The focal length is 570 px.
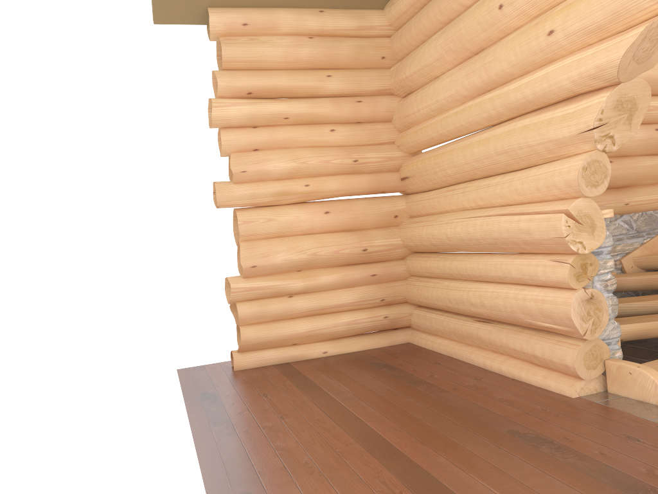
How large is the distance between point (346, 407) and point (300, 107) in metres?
3.74

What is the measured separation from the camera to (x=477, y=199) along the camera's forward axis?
596cm

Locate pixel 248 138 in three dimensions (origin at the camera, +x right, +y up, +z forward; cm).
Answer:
(-98, 132, 693)

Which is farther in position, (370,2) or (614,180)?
(370,2)

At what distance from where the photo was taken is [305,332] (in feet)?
23.4

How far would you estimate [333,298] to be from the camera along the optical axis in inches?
287

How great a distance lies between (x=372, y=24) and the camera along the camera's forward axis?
7356mm

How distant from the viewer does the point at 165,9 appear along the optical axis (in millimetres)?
6703

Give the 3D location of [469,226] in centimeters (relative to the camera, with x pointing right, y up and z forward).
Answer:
(144, 21, 583)

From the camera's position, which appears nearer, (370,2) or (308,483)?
(308,483)

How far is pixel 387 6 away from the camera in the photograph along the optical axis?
7402mm

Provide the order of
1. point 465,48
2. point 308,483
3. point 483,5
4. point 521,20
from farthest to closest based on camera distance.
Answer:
point 465,48, point 483,5, point 521,20, point 308,483

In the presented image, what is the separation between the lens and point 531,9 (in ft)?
15.9

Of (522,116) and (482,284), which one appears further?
(482,284)

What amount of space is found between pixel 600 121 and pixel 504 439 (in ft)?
8.06

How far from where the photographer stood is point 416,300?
7327 mm

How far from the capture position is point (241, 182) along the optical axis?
6.99 m

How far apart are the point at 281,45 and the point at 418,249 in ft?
9.99

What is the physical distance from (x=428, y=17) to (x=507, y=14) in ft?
4.95

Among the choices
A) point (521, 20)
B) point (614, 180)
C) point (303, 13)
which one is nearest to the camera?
point (521, 20)

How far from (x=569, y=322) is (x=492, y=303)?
1082 mm

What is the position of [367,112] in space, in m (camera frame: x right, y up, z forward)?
(0.49, 1.72, 7.30)

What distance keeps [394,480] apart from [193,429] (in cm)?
206
